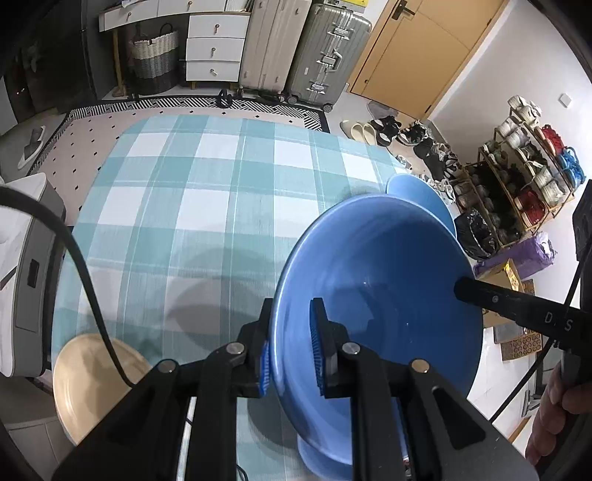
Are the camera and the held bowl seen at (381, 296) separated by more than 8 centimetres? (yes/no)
yes
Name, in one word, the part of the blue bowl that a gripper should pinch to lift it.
Rim
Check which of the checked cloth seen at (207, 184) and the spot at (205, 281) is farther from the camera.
the checked cloth seen at (207, 184)
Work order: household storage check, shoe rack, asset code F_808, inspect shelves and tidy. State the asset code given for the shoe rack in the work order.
F_808
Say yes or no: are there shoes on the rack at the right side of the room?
Yes, there are shoes on it.
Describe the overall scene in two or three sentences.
A black gripper holds a blue bowl over a table covered with a checked cloth, with more blue dishware and a beige round dish nearby. Behind the table are suitcases, white drawers and a wooden door. Shoes sit on the floor and on a rack to the right.
